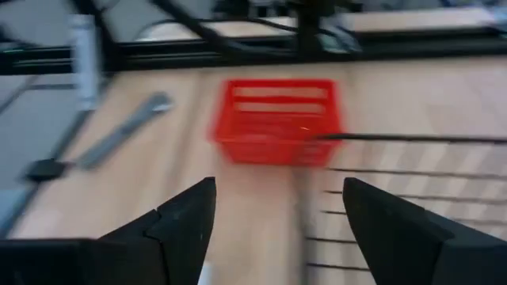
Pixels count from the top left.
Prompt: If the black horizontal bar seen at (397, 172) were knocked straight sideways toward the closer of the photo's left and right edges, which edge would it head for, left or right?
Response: right

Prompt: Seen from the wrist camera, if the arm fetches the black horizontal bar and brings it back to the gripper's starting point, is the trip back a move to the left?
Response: yes

